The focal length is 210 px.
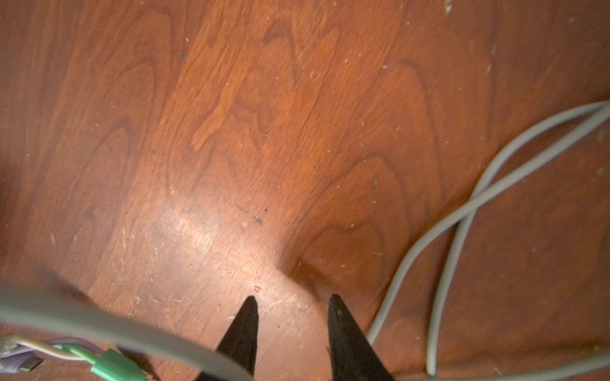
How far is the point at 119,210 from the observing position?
130 mm

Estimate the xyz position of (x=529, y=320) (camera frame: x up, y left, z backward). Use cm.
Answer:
(-5.7, -10.8, -9.7)

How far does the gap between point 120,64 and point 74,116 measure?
0.044 m

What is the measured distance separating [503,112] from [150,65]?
0.568 ft

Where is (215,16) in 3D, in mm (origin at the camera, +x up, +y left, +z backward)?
(80, 39, -108)

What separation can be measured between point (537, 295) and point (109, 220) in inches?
8.95

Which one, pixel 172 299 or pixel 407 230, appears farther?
pixel 172 299

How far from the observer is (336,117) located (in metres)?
0.103

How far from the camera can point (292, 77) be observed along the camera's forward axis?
4.13 inches

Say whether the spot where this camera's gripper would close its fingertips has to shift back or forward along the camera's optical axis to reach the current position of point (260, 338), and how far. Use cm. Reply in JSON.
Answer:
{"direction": "forward", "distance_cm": 2.8}

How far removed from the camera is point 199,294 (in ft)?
0.414

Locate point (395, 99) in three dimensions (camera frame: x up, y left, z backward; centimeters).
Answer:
(3.7, -4.7, -9.8)

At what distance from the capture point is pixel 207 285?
0.125 meters

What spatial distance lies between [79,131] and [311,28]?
0.146 m

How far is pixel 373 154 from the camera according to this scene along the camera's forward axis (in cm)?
10.2

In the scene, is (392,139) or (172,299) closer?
(392,139)

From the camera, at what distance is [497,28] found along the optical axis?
0.089 metres

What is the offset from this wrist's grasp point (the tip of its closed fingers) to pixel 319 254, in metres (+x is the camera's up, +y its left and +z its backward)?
(0.017, -0.015, -0.017)

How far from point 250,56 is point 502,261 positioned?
0.150 m

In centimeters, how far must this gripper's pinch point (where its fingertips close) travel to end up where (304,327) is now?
3.3

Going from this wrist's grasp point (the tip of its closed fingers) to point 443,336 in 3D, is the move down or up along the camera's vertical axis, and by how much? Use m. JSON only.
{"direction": "down", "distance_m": 0.019}

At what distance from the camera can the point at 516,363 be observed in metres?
0.100

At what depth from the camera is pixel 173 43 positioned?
0.114 meters

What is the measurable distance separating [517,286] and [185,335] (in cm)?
17.7

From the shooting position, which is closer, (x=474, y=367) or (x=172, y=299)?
(x=474, y=367)
